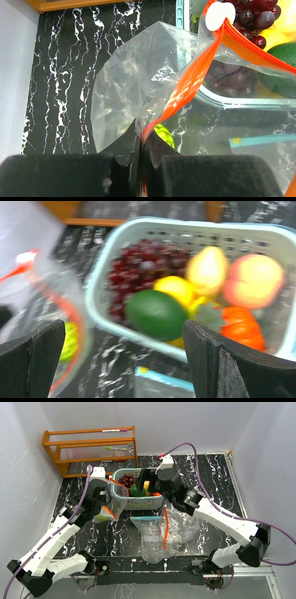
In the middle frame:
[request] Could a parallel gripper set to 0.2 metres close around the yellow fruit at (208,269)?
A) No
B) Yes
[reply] B
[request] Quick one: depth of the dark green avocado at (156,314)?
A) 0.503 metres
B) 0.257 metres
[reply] B
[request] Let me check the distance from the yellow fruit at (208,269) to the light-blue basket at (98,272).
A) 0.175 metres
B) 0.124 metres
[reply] A
